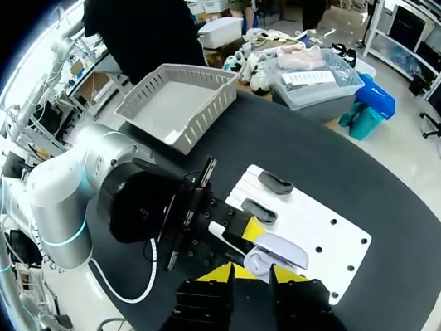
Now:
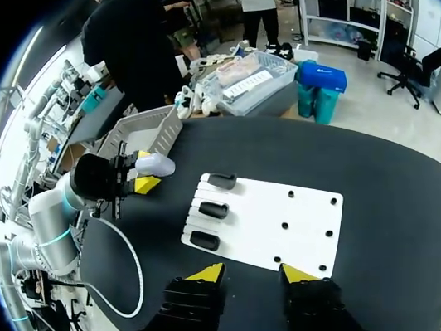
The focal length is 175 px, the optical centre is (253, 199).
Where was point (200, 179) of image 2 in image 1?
[247, 169]
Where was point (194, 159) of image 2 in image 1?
[243, 142]
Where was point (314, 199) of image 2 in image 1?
[349, 233]
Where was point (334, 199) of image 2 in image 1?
[365, 239]
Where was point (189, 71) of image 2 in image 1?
[243, 37]
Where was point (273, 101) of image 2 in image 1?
[329, 106]
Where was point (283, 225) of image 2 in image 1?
[318, 249]
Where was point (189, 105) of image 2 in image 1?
[237, 73]
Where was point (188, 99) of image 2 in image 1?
[239, 65]
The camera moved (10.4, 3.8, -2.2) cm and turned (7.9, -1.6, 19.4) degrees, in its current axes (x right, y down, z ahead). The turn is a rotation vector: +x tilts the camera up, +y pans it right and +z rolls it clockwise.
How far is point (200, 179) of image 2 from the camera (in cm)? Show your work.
Match in image 1: (247, 169)
Lens distortion: small
With the camera's turn undone = (247, 169) rotated by (-7.9, 1.6, -19.4) degrees = (246, 196)
Shift in x = 246 - 200 = 46 px
Pixels from centre = 246 - 253 = -7 px
Depth = (focal length · move right - pixels from centre · move ahead) / shift = (175 · 10.4 - (-7) · (-2.2)) / 46 = (1820 - 15.4) / 46 = 1804.6 / 46 = 39.2 cm
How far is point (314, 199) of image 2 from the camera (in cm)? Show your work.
Match in image 1: (349, 233)
Lens distortion: too large to triangulate
Estimated depth ≈ 30.9 cm
